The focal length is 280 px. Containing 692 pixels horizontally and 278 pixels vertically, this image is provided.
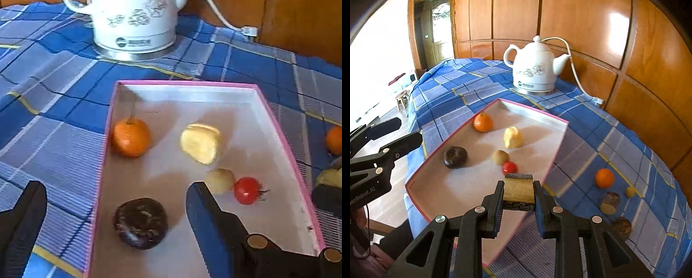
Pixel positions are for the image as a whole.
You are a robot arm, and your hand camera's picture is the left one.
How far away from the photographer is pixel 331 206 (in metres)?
0.16

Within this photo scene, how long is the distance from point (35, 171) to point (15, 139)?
64 mm

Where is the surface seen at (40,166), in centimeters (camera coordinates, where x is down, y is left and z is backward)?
(3.1, 13.5, -26.6)

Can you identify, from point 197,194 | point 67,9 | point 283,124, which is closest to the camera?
point 197,194

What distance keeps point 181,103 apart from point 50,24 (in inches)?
15.84

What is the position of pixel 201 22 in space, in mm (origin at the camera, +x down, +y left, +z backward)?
(-256, -76, -580)

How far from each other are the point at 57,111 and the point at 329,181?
314 mm

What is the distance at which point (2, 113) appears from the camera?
294mm

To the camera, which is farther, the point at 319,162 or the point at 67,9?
the point at 67,9

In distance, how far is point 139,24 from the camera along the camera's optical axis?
1.322 feet

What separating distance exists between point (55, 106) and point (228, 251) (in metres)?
0.32

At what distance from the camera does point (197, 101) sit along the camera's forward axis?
0.36 meters

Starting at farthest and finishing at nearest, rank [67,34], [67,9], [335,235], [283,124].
[67,9] → [67,34] → [283,124] → [335,235]

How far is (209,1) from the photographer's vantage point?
0.46m

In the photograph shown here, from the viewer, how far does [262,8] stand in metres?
0.52

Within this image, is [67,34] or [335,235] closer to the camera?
[335,235]

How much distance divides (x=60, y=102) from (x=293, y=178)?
30.3cm

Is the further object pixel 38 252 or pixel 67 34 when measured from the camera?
pixel 67 34

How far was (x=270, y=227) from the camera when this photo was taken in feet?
0.79

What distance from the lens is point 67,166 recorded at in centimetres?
27.2

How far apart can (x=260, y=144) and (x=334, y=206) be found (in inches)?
6.60

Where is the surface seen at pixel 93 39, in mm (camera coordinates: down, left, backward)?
(-189, 144, -488)

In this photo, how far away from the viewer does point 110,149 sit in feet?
0.90
